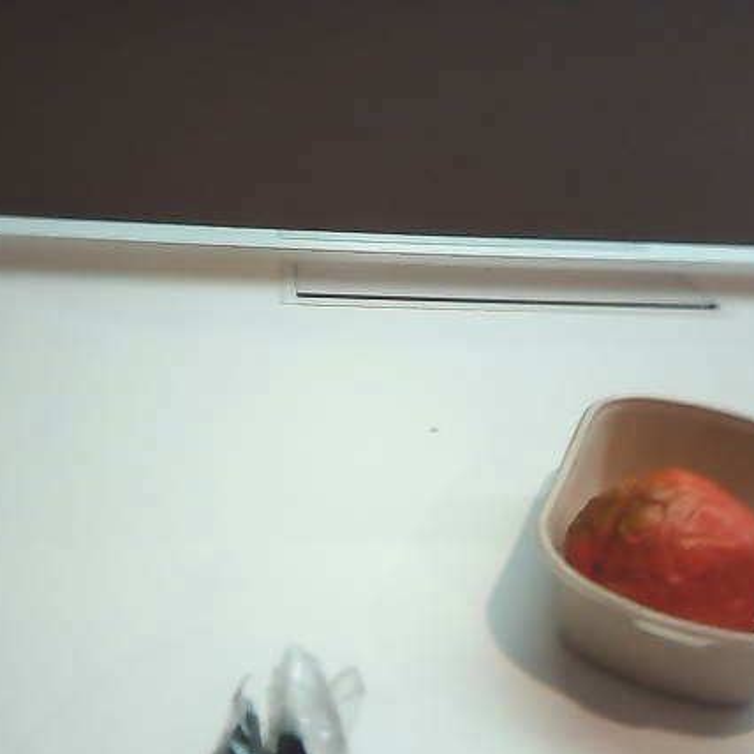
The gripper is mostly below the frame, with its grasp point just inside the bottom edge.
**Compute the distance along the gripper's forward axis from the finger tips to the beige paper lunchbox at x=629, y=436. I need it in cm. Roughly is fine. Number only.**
31

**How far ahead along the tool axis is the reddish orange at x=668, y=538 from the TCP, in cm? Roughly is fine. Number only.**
17

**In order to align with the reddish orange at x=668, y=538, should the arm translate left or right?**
right

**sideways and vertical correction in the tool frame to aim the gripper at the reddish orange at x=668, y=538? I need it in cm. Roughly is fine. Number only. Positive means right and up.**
(12, -9)

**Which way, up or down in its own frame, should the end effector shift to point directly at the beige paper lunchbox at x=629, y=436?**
down

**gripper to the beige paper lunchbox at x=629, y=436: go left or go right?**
right

